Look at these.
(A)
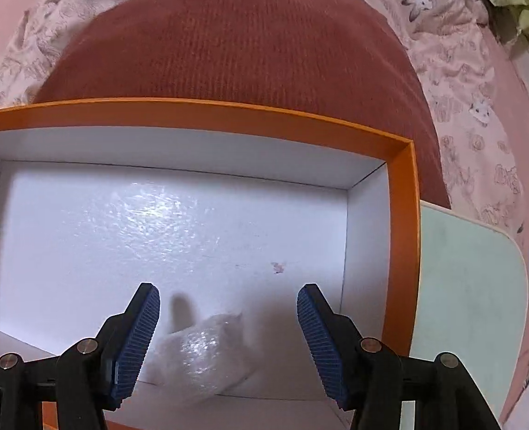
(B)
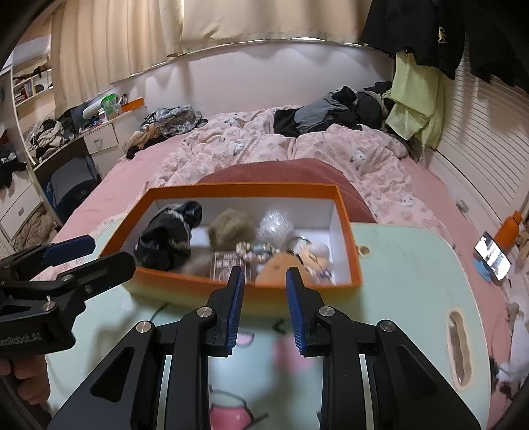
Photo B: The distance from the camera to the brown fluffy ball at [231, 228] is 21.5 cm.
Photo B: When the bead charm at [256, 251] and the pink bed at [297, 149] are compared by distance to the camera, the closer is the bead charm.
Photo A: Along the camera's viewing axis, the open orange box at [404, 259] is 9.8 cm out.
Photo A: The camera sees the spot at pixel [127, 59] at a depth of 14.4 cm.
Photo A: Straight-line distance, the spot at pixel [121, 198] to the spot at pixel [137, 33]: 11.2 cm.
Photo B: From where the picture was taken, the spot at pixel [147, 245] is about 15.5 cm away.
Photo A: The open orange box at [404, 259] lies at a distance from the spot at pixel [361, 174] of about 5.0 cm.
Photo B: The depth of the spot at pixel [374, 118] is 87.7 cm.
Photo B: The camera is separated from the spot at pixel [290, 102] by 117.8 cm.
